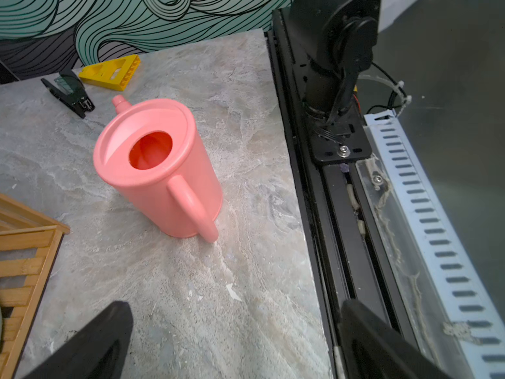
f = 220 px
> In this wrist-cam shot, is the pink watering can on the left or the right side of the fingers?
Left
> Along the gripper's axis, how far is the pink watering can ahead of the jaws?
Roughly 13.4 centimetres
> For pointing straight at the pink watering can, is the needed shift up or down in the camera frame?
Up
